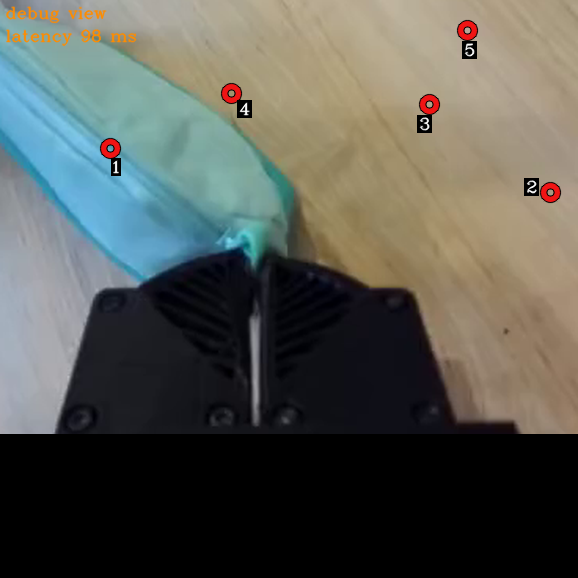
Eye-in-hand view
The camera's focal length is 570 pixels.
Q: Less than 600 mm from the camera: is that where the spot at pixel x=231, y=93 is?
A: yep
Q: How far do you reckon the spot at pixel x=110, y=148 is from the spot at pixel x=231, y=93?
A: around 115 mm
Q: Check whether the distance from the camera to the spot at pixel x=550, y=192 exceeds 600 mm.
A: nope
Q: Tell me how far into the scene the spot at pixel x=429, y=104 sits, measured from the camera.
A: around 293 mm
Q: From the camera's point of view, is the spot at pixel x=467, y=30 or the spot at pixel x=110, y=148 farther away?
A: the spot at pixel x=467, y=30
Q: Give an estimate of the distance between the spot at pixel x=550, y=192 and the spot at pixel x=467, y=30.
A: around 95 mm
